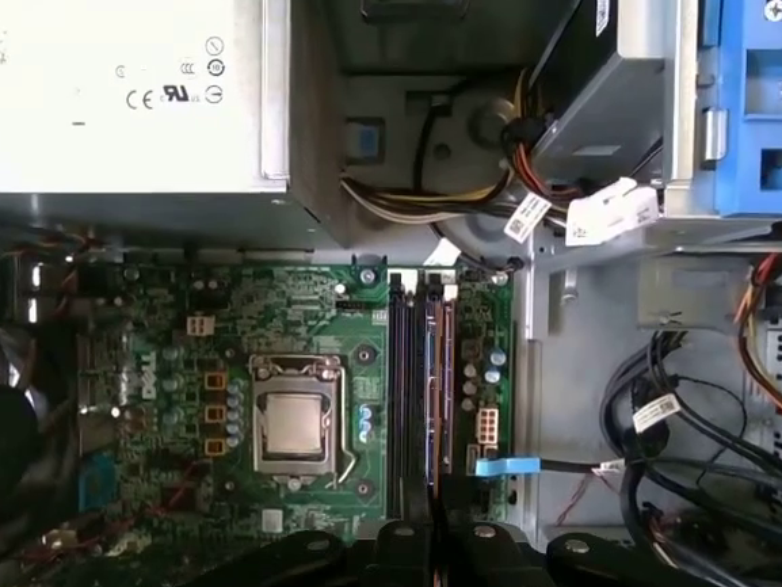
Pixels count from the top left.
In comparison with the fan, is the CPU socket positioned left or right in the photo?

right

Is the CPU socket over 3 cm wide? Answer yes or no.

Yes

